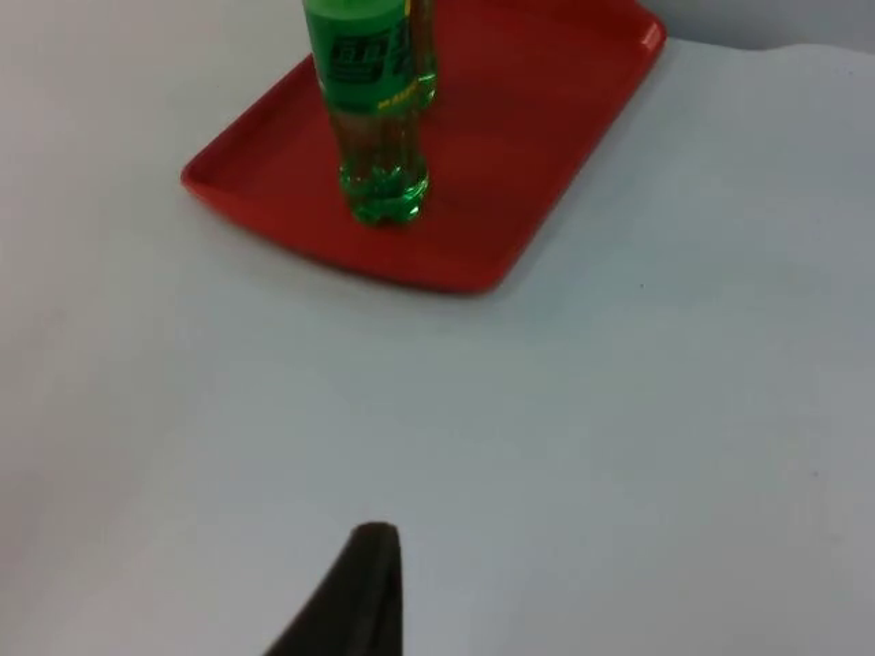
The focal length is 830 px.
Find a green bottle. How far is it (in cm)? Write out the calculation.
Position in the image: (360, 37)
Edges: (330, 114), (416, 104)
Span in the image = sqrt((416 - 330)**2 + (114 - 104)**2) = 87 px
True span ~ 5.3 cm
Distance from the camera = focal length * true span / span in the image = 830 * 5.3 / 87 = 50.6 cm
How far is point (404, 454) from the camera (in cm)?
45.7
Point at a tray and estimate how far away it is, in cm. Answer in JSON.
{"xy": [539, 74], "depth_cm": 67.8}
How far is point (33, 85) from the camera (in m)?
0.719
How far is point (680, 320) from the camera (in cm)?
50.8
